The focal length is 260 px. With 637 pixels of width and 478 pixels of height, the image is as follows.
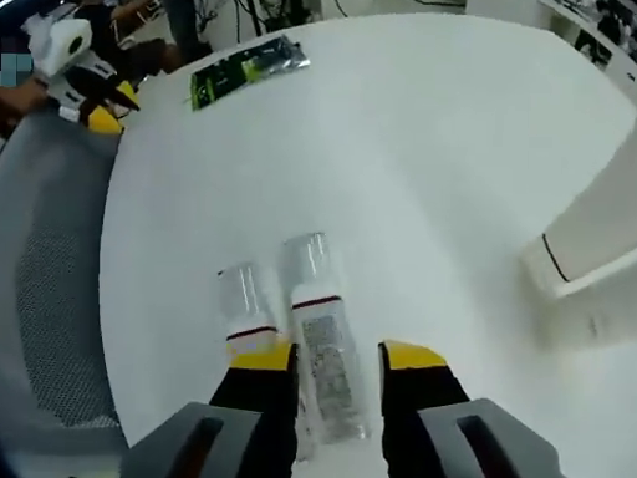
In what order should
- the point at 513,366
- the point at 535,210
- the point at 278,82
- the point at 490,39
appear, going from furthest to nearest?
the point at 490,39, the point at 278,82, the point at 535,210, the point at 513,366

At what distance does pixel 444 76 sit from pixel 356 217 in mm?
234

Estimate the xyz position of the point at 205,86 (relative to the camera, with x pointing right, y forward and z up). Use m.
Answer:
(-0.155, 0.287, 0.201)

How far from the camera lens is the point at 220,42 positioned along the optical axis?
130.9cm

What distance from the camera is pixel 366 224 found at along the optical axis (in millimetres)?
183

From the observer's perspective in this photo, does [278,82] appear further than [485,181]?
Yes

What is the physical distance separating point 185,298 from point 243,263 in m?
0.05

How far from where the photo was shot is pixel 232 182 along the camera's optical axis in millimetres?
213

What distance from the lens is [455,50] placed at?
28.4 cm

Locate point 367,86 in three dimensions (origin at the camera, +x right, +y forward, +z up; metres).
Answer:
(0.052, 0.251, 0.167)

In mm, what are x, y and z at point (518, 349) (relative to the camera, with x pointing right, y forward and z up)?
(136, 131, -79)

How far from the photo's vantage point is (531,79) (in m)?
0.25

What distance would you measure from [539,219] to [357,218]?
16.1 centimetres

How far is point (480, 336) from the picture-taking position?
141 millimetres

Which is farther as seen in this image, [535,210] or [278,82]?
[278,82]

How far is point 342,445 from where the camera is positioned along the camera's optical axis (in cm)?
12.5

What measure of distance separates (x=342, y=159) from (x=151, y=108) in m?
0.31

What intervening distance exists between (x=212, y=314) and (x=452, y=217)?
0.614 feet

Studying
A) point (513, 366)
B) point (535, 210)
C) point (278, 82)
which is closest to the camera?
point (513, 366)

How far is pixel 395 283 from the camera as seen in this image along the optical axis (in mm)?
164

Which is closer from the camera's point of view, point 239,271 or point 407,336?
point 407,336

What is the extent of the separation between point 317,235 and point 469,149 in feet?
0.52

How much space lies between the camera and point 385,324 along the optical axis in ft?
0.51
